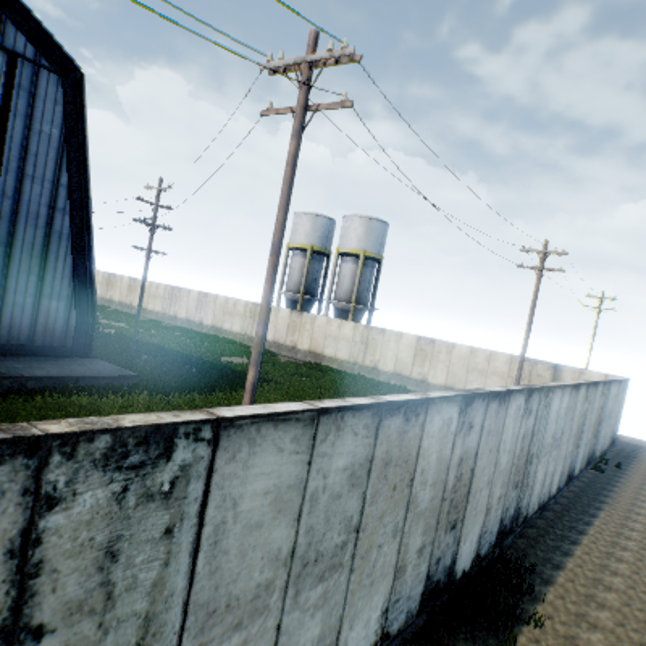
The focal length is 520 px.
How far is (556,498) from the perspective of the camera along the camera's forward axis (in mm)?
15782

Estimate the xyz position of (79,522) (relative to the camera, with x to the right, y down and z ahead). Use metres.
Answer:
(-1.38, 1.13, 2.85)

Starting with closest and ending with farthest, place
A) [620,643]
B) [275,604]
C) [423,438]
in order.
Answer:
1. [275,604]
2. [423,438]
3. [620,643]

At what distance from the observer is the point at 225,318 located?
44759 millimetres

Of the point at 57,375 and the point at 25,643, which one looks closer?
the point at 25,643

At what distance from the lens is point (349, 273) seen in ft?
148

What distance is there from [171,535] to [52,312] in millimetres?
19398

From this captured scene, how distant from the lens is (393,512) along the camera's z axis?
20.7 feet

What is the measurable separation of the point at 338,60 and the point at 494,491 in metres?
8.68

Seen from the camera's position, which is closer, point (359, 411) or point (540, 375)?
point (359, 411)

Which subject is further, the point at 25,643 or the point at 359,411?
the point at 359,411

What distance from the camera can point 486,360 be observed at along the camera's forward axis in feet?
104

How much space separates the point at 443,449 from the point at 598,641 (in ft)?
15.8

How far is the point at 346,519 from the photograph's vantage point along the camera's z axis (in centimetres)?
537

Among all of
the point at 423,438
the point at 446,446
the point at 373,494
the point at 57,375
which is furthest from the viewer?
the point at 57,375

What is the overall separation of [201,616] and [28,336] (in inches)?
745

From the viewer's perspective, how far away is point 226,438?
3705 mm

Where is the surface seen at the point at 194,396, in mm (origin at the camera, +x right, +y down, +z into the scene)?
(-4848, 2796, 19189)

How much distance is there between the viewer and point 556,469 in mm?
14876

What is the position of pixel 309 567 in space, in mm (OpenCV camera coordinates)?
(-140, 2364, 4937)

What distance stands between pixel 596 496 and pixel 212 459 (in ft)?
59.0

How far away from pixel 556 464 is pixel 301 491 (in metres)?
12.4

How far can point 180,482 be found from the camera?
341 cm
